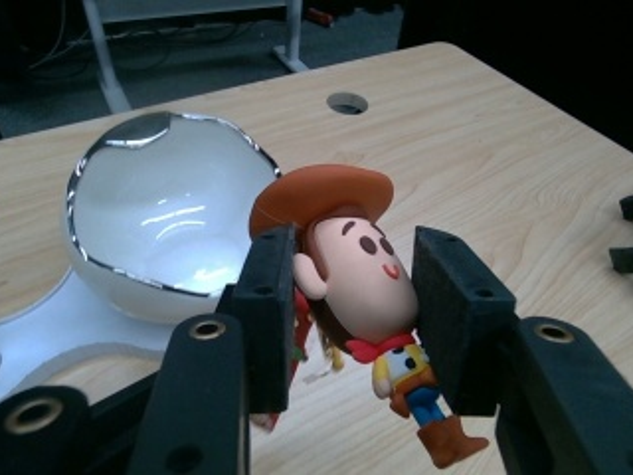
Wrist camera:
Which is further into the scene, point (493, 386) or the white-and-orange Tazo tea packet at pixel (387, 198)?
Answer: No white-and-orange Tazo tea packet in view, so I can't say.
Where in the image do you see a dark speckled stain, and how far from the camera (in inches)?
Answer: I can't spot any dark speckled stain.
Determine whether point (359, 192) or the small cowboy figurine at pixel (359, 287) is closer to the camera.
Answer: Between the small cowboy figurine at pixel (359, 287) and point (359, 192), the nearer to the camera turns out to be the small cowboy figurine at pixel (359, 287).
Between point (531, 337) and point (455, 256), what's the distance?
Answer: The straight-line distance between point (531, 337) and point (455, 256) is 1.0 inches.
